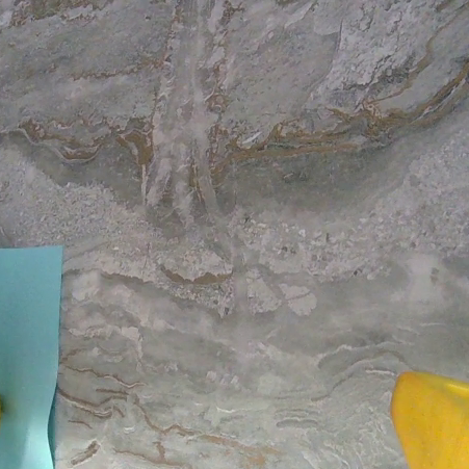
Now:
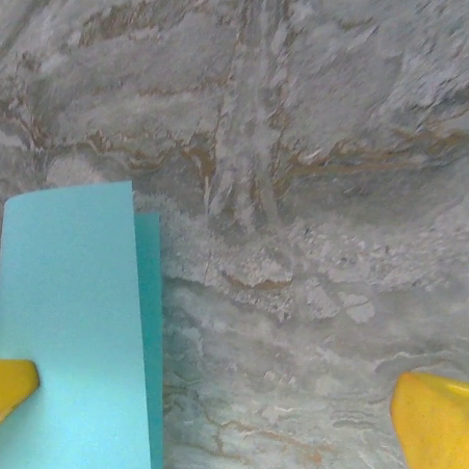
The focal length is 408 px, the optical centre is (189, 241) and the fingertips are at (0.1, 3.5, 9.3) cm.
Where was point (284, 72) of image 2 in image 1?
[221, 51]
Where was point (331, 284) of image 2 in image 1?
[272, 275]
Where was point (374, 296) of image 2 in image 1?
[316, 287]
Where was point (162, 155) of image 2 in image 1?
[98, 143]
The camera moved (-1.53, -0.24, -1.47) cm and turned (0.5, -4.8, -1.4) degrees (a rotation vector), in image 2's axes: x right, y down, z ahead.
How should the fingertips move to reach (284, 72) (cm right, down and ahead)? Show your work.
Same point in image 1: (221, 51)
Lens distortion: small
Without the rotation = (221, 51) rotated by (-0.5, 4.8, 1.4) degrees = (260, 55)
Disparity in x = 260 - 284 = -24 px
Pixels from centre = 260 - 189 = 71 px
Depth = (focal length * move right - pixels from centre * move ahead) / disparity = (408 * (-1.53) - 71 * (-1.47)) / (-24) = (-624.24 - (-104.37)) / (-24) = -519.87 / (-24) = 21.7 cm
Right of the camera = (x - centre x) * depth / focal length = (284 - 189) * 21.7 / 408 = 5.1 cm
Down from the camera = (y - centre y) * depth / focal length = (72 - 241) * 21.7 / 408 = -9.0 cm
Offset = (right, down, depth) - fingertips = (5.1, -9.0, 21.7) - (0.1, 3.5, 9.3) = (5.0, -12.5, 12.4) cm
Would closing now pinch that exact spot? no
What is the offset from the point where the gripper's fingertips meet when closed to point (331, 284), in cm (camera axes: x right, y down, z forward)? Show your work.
Same point in image 1: (272, 275)
Lens distortion: small
Without the rotation = (272, 275) rotated by (-0.5, 4.8, 1.4) degrees = (307, 282)
Disparity in x = 307 - 331 = -24 px
Pixels from centre = 307 - 189 = 118 px
Depth = (focal length * move right - pixels from centre * move ahead) / disparity = (408 * (-1.53) - 118 * (-1.47)) / (-24) = (-624.24 - (-173.46)) / (-24) = -450.78 / (-24) = 18.8 cm
Right of the camera = (x - centre x) * depth / focal length = (331 - 189) * 18.8 / 408 = 6.5 cm
Down from the camera = (y - centre y) * depth / focal length = (284 - 241) * 18.8 / 408 = 2.0 cm
Offset = (right, down, depth) - fingertips = (6.5, 2.0, 18.8) - (0.1, 3.5, 9.3) = (6.4, -1.5, 9.5) cm
Would closing now pinch that exact spot? no
